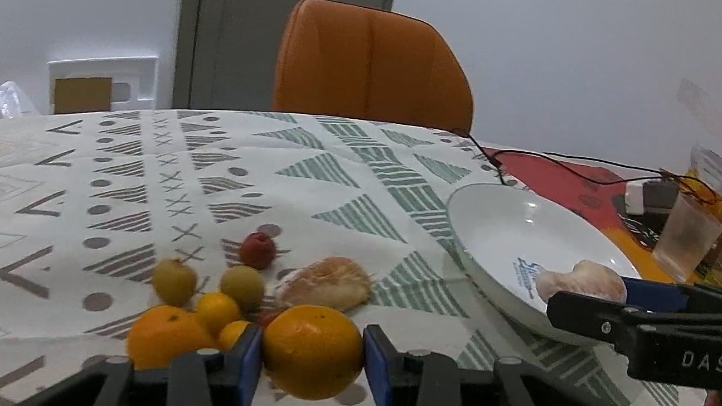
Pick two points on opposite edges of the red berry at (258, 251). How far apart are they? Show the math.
Physical span ~ 2.4 cm
Endpoints: (243, 241), (273, 261)
Span in pixels = sqrt((273 - 243)**2 + (261 - 241)**2) = 36 px
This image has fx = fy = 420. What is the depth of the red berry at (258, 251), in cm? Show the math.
Depth = focal length * physical span / span in pixels = 420 * 2.4 / 36 = 28.0 cm
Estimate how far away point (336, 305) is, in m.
0.253
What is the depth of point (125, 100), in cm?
148.6
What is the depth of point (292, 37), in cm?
67.9
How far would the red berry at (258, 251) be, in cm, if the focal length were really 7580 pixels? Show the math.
Depth = focal length * physical span / span in pixels = 7580 * 2.4 / 36 = 505.3 cm
